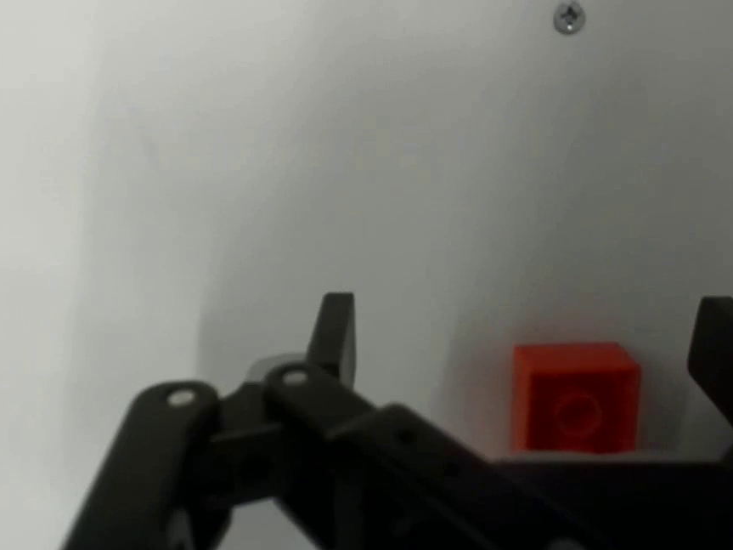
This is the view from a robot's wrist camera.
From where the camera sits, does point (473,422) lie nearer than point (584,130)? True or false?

False.

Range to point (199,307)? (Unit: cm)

It's 18.9 cm away.

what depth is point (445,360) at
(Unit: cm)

Estimated at 19.0 cm.

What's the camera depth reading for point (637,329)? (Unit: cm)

Depth: 18.5 cm.

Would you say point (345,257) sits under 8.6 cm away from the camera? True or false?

False.

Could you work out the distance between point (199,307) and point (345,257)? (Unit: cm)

Roughly 4.6 cm in a straight line.

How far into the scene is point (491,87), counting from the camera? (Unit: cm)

I'd estimate 16.8 cm.

